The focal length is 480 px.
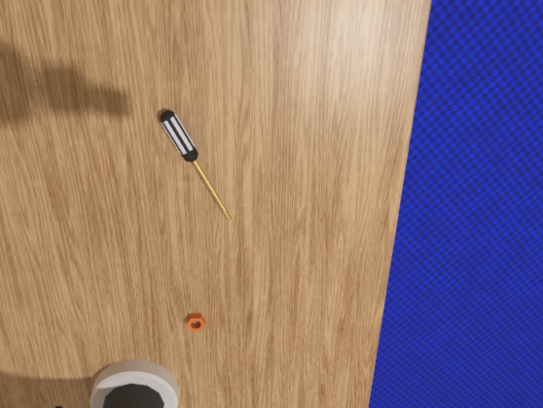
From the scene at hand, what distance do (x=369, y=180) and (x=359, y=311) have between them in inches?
5.78

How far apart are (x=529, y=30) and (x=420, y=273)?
0.785 m

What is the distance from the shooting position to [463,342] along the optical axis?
177.7 centimetres

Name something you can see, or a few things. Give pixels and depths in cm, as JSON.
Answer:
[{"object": "nut", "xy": [196, 325], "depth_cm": 47.7}, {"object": "screwdriver", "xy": [188, 150], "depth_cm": 39.0}]

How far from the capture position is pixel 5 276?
0.432 metres

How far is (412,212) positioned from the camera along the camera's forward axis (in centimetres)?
151.5

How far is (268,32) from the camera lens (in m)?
0.373

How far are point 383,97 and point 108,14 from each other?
22.7 centimetres

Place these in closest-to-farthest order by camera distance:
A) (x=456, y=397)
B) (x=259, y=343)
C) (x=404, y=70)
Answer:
(x=404, y=70), (x=259, y=343), (x=456, y=397)

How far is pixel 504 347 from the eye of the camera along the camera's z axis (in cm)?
181.3

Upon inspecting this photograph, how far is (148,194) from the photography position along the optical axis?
41.6 centimetres

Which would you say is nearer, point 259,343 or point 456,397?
point 259,343

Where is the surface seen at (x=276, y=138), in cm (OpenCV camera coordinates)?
(0.4, -5.6, 40.9)

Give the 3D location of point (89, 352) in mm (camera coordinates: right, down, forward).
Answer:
(-186, 152, 480)

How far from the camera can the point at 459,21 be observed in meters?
1.287

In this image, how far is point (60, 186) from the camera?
1.322 feet

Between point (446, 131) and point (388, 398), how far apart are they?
1.065m
